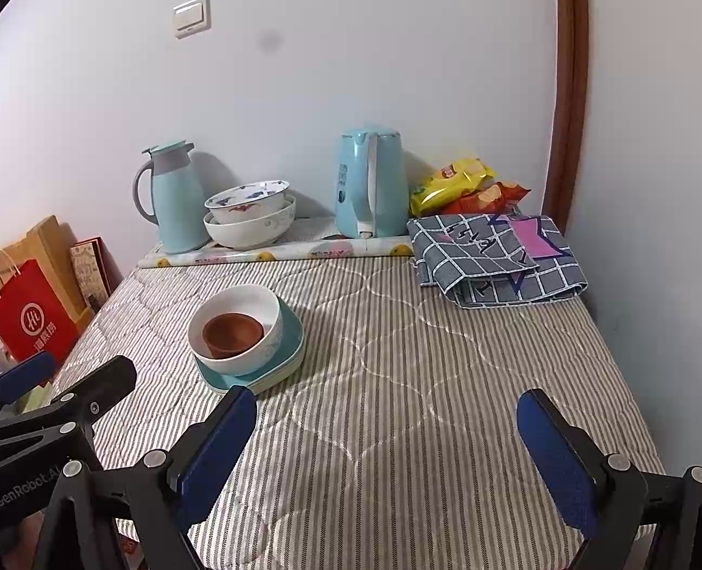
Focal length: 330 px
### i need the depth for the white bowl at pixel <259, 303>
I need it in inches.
16.0 inches

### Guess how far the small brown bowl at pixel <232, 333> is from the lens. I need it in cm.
37.6 centimetres

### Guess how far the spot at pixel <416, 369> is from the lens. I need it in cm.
38.0 centimetres

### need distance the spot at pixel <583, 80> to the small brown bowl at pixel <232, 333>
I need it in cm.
78.6 centimetres

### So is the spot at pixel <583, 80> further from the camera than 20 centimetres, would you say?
yep

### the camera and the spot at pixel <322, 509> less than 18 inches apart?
yep

